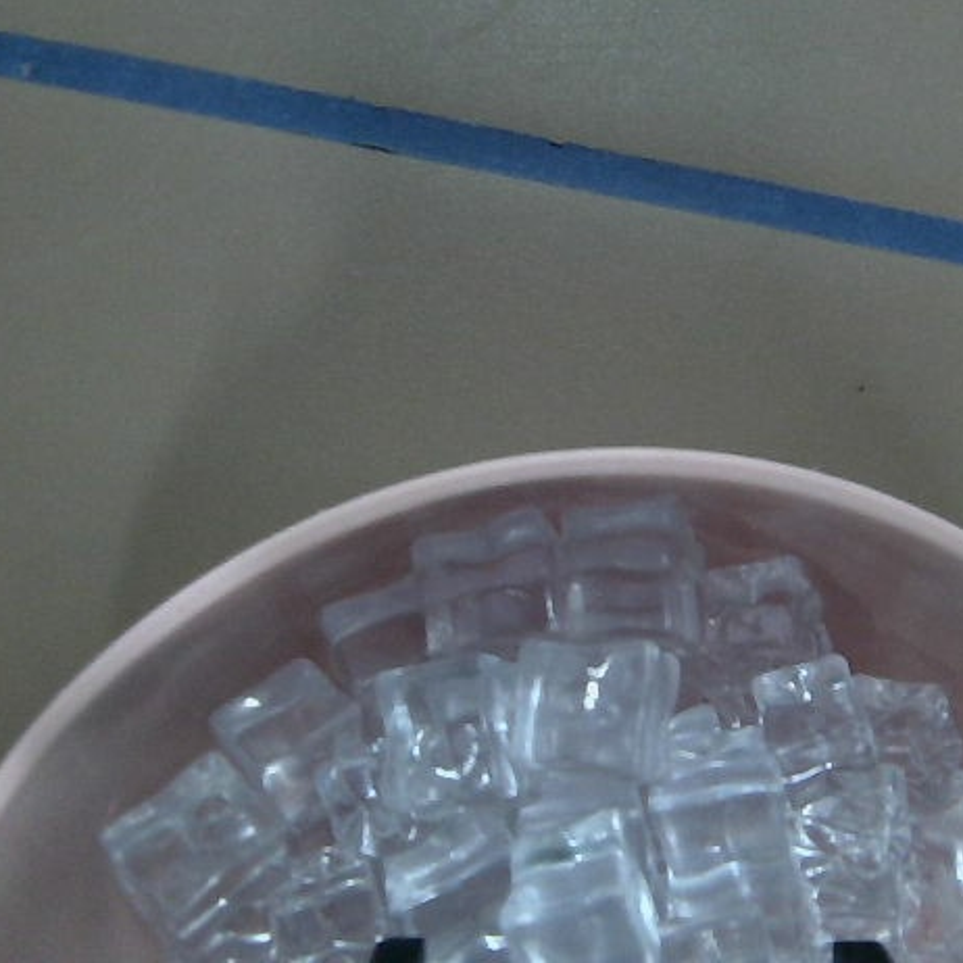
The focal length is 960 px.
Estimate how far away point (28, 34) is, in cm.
21.3
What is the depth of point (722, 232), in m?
0.23
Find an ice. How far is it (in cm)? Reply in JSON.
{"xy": [595, 703], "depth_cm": 16.5}
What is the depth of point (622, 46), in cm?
22.1
